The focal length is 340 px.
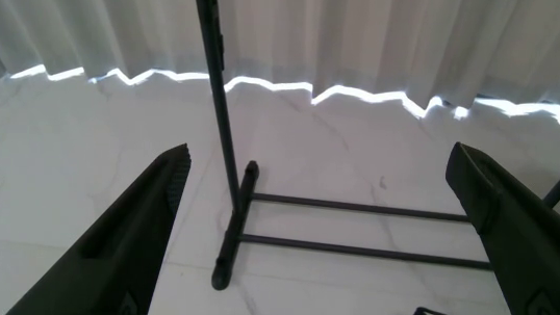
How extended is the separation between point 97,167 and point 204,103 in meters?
0.455

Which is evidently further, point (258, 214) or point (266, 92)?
point (266, 92)

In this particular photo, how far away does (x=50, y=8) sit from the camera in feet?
4.300

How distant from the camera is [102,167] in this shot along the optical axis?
1.088 metres

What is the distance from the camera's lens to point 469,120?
128.2cm

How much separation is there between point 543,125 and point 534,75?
200 millimetres

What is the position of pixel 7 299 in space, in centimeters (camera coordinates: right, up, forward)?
(-62.0, -32.6, 78.6)

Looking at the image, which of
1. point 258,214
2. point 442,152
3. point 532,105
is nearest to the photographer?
point 258,214

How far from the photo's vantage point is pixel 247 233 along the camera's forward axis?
36.24 inches

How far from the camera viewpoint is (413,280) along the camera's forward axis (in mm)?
815

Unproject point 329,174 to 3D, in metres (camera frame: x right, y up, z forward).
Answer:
(0.160, -0.053, 1.075)

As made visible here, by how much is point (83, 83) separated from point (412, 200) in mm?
1364

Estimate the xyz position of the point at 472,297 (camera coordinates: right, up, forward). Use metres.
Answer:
(0.457, -0.334, 0.779)

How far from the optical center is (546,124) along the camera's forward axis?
1.266 meters

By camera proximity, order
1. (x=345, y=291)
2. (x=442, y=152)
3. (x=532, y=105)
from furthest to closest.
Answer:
(x=532, y=105) > (x=442, y=152) > (x=345, y=291)

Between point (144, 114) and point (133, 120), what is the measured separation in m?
0.043

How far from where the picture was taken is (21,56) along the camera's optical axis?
1447 millimetres

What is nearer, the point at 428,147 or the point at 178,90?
the point at 428,147

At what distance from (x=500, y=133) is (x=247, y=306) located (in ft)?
3.574

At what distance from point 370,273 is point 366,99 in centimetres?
77.0

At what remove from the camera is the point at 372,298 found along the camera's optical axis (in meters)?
0.783

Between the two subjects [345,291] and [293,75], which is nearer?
[345,291]

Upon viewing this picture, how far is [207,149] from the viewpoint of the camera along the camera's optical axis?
1.161 metres
